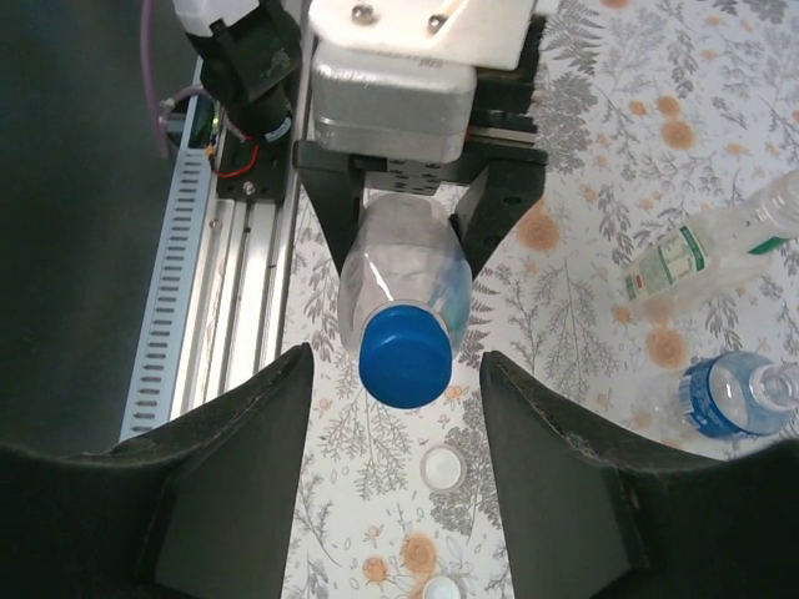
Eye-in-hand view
Operator: Please say whether the blue label at 700,408 appears left or right of the blue cap at 406,352 in the photo.
Robot: right
Operator: Horizontally in the frame, is the hand to the right or left of the green-and-white label at 678,256?
Robot: left
Operator: To reach the green-and-white label at 678,256, which is stationary, would the blue cap at 406,352 move closer to the camera or farther from the camera?
Robot: farther
Operator: Measured from the camera's view, what's the offset of the tall bottle at 722,248 from the blue label at 700,408 in left/right, up/down and forward/back? Give it in inches. Count right and down and forward as positive.
Robot: [+0.7, -4.8, +0.0]
